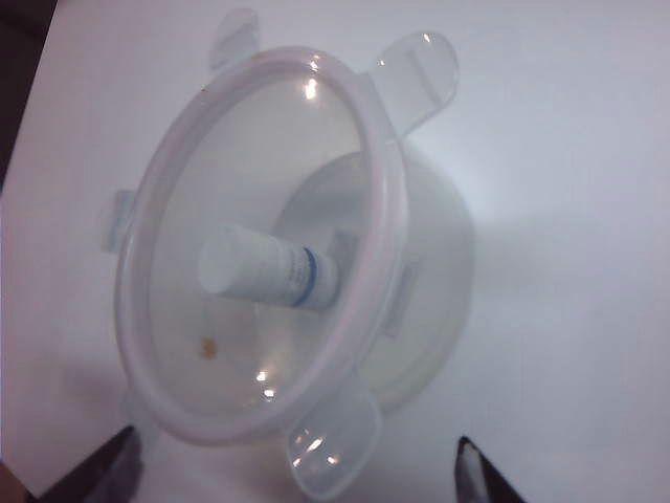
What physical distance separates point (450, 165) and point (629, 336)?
10.4 cm

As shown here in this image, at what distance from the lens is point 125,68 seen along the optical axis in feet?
1.672

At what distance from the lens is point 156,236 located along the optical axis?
0.763 feet

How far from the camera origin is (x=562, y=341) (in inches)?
6.97

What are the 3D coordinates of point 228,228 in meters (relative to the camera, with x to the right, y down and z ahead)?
(-0.049, -0.009, 0.210)

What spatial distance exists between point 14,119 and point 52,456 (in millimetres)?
611

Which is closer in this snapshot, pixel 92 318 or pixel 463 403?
pixel 463 403

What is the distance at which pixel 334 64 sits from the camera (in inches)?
6.65

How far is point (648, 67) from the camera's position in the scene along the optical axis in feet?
0.588

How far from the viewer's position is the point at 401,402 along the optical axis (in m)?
0.213

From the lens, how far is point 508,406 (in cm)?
18.4

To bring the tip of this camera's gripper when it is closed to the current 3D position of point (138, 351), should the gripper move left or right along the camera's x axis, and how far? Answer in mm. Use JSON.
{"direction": "left", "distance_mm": 77}

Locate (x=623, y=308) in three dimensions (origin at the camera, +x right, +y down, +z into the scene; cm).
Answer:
(9.8, 2.0, 16.7)

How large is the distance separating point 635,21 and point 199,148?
0.193m

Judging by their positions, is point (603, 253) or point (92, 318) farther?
point (92, 318)

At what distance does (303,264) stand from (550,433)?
4.84 inches

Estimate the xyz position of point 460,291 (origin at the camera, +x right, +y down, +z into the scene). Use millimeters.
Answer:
(52, 18, 207)

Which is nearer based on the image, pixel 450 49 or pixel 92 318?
pixel 450 49

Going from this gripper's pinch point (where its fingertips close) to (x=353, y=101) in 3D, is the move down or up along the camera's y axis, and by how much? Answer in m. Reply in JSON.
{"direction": "up", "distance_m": 0.088}

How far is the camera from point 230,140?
23.1cm

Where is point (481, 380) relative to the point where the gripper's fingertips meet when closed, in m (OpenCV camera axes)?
(0.065, 0.016, 0.097)

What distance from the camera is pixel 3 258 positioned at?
0.654 metres

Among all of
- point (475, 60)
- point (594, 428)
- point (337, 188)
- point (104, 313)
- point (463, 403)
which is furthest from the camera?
point (104, 313)

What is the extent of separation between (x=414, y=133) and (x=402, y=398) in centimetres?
13.0

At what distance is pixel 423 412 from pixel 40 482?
15.90 inches

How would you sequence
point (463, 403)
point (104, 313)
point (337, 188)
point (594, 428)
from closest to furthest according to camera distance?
point (594, 428)
point (463, 403)
point (337, 188)
point (104, 313)

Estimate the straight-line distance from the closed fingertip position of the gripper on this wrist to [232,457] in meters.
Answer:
0.204
